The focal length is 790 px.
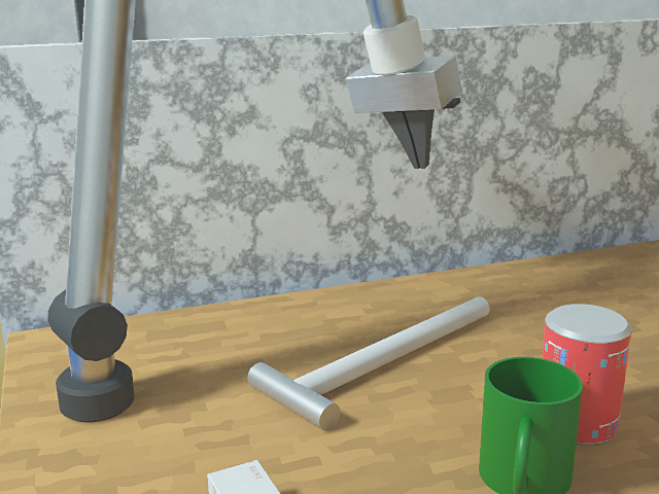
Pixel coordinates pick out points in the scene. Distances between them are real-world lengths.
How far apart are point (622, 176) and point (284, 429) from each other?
2.435ft

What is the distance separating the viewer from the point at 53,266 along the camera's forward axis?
3.212ft

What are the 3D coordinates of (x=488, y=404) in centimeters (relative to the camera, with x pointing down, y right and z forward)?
(12.8, 12.9, 64.0)

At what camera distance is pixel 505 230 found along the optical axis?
46.48 inches

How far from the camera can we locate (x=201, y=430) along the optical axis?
74.2 centimetres

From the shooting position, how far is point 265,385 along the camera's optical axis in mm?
784

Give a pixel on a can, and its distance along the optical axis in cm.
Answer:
(594, 360), 67.9 cm

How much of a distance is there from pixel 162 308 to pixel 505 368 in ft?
1.72

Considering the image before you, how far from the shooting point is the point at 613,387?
69.2 centimetres

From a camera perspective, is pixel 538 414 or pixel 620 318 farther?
pixel 620 318

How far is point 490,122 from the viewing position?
43.83 inches

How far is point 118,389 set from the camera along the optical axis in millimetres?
757

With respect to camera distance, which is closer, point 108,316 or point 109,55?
point 109,55

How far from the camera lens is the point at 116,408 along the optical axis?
29.93 inches

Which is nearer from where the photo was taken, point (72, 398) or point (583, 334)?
point (583, 334)

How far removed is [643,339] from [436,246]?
0.34 metres

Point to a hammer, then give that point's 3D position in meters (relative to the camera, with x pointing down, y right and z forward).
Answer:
[356,365], at (0.123, 0.028, 0.815)

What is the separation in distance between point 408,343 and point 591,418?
22.5 centimetres

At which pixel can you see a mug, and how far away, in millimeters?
(529, 426), 600 millimeters

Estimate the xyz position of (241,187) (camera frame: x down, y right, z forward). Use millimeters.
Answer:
(-77, -114, 1025)
